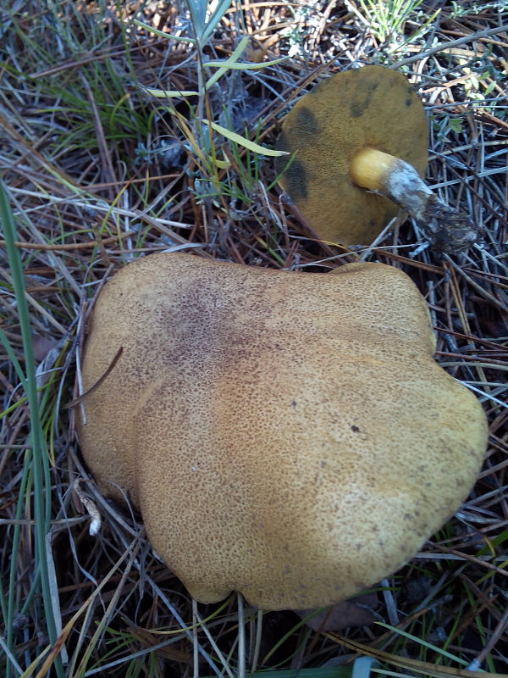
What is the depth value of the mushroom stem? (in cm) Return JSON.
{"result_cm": 22.1}
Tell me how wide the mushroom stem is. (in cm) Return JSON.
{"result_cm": 1.2}
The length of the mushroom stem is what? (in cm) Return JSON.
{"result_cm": 5.4}
